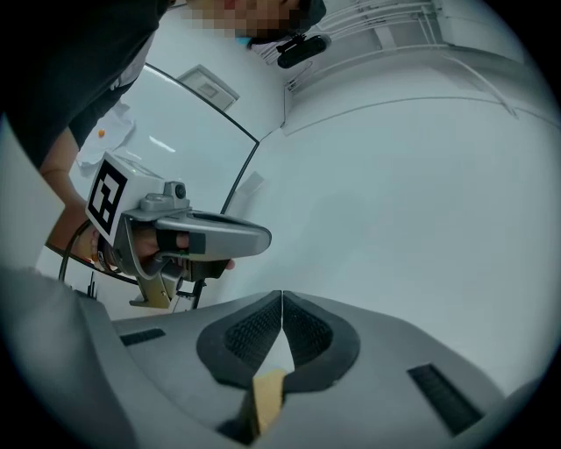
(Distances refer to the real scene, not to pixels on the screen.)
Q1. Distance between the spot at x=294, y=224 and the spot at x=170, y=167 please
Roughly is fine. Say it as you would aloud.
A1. fifty-eight centimetres

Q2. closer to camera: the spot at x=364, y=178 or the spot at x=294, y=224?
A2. the spot at x=364, y=178

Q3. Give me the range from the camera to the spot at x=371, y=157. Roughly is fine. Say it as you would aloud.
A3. forty-five centimetres

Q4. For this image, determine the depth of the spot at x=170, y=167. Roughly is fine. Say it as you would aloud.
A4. forty-one centimetres

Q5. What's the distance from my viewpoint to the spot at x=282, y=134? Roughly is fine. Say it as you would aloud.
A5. one hundred one centimetres

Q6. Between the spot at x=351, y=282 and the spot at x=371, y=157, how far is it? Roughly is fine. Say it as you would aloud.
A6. forty-nine centimetres

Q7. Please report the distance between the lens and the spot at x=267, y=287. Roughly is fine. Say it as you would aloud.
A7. fifty-three centimetres

